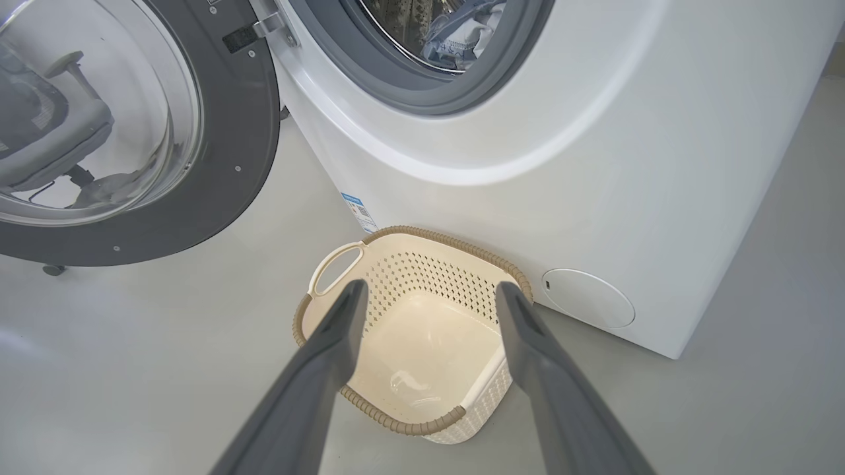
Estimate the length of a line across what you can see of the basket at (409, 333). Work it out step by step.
Physical span: about 22.5 cm
Endpoints: (371, 416), (454, 238)
Span in pixels = sqrt((454 - 371)^2 + (416 - 238)^2) = 196 px
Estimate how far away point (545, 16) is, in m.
0.205
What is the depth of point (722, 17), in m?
0.138
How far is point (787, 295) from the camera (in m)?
0.356
